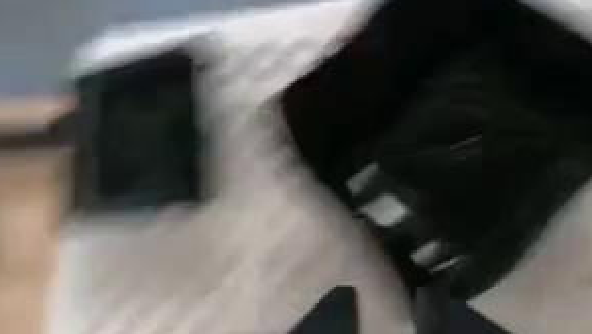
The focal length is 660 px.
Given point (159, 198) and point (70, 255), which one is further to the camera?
point (70, 255)

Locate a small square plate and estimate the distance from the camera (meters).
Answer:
[139,129], 0.254 meters

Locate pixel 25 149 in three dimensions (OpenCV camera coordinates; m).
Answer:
(-0.202, -0.012, 0.506)

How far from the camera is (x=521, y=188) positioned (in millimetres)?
173

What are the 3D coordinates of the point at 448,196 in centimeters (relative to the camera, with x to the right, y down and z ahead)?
(4.3, 0.8, 18.4)

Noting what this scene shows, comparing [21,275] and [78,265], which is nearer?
[78,265]

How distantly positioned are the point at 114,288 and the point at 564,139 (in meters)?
0.173

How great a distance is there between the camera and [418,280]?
0.180 metres

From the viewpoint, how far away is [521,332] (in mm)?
190

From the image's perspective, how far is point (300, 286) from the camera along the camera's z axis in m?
0.225

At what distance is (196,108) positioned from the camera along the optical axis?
24.8 cm

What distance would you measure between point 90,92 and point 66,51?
5.352 ft

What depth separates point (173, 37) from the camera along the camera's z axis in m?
0.279

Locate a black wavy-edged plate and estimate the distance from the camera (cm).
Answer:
(466, 119), 18.9 cm

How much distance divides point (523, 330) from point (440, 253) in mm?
38

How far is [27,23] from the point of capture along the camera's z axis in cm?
188.3

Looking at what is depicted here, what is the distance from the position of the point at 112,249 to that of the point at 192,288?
4.1 centimetres

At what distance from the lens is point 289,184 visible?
238 millimetres

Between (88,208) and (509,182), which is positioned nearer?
(509,182)
